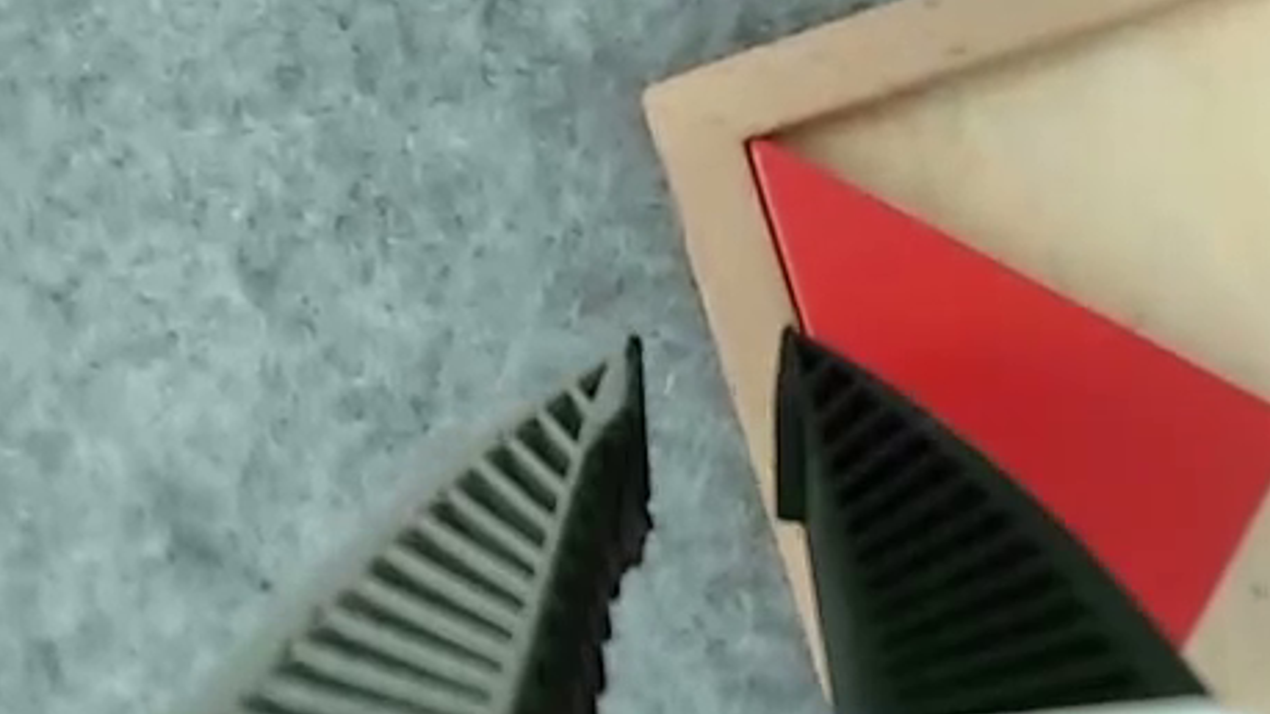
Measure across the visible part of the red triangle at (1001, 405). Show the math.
True size ~ 5.5 cm
Opposite edges: (794, 296), (1241, 533)
Size in the image = sqrt((1241 - 794)**2 + (533 - 296)**2) = 506 px
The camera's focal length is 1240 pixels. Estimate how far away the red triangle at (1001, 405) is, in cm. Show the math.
Depth = focal length * true size / size in the image = 1240 * 5.5 / 506 = 13.5 cm
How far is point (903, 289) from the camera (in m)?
0.142
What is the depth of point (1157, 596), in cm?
13.7
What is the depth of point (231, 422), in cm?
16.3
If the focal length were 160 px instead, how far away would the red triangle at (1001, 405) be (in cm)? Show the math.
Depth = focal length * true size / size in the image = 160 * 5.5 / 506 = 1.7 cm
